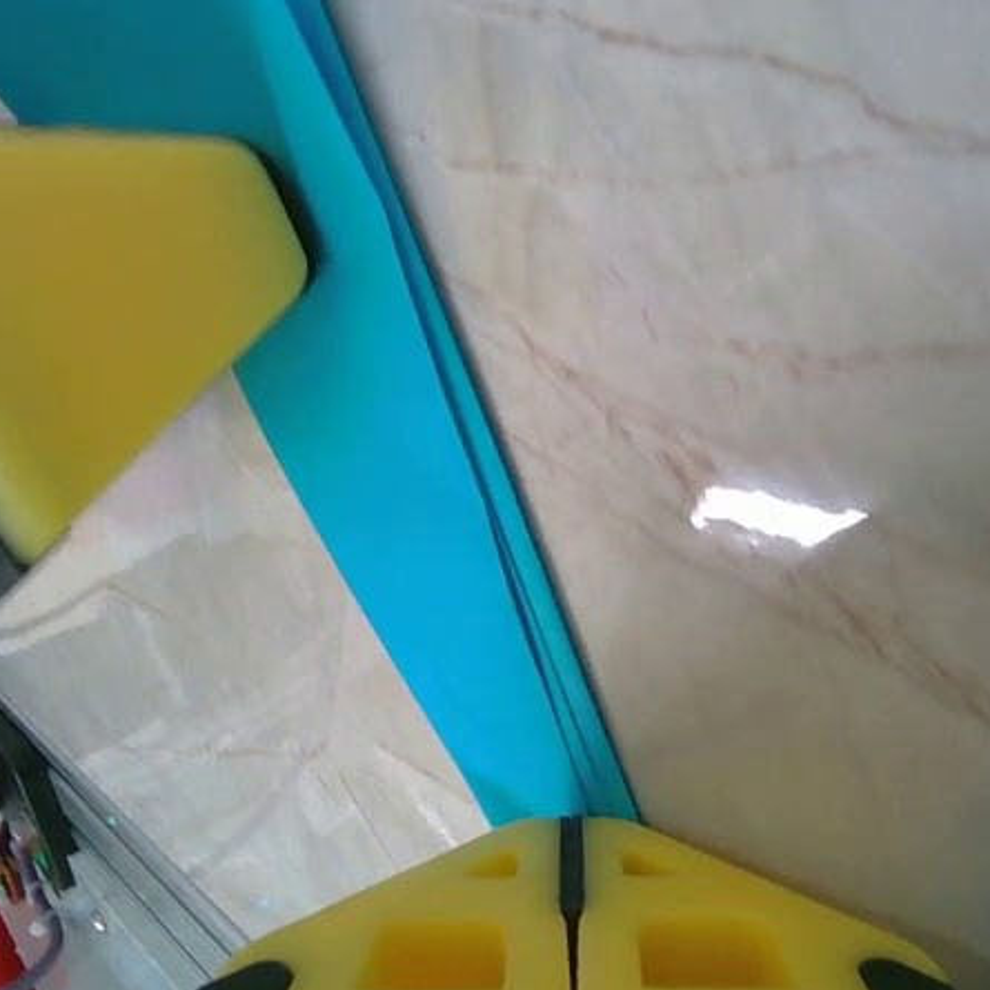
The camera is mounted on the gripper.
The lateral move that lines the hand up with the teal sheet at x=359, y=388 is 2.3 centimetres left.
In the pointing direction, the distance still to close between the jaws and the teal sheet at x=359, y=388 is 2.3 centimetres.
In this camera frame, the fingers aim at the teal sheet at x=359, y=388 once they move up.
